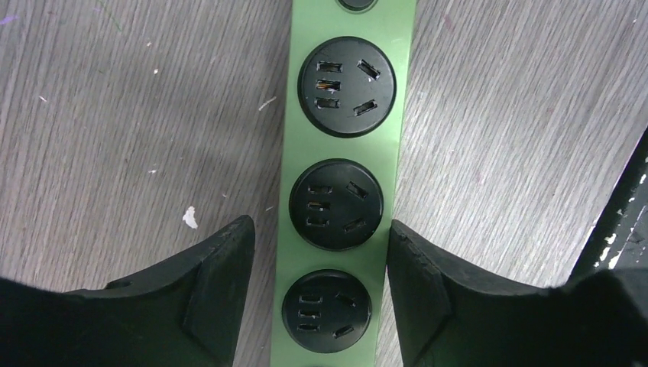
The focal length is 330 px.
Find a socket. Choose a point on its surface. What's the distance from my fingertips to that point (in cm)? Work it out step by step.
Where the fingertips would meet: at (318, 225), depth ≈ 14.9 cm
Socket: at (327, 301), depth ≈ 13.2 cm
Forward = object depth - fingertip depth = 13.2 - 14.9 = -1.7 cm
Right of the fingertips ≈ 0.4 cm
Down from the fingertips ≈ 2.9 cm
Straight-line distance = sqrt(forward^2 + right^2 + down^2) = sqrt((-1.7)^2 + 0.4^2 + 2.9^2) = 3.4 cm
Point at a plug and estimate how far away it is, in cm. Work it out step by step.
Pixel: (347, 80)
Opposite edges: (346, 37), (346, 137)
Span in pixels = 137 - 37 = 100 px
Real span ≈ 3.6 cm
Distance from the camera = focal length * real span / span in pixels = 330 * 3.6 / 100 = 11.9 cm
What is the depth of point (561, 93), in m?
0.156
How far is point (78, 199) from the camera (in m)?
0.152
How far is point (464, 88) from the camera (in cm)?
15.3
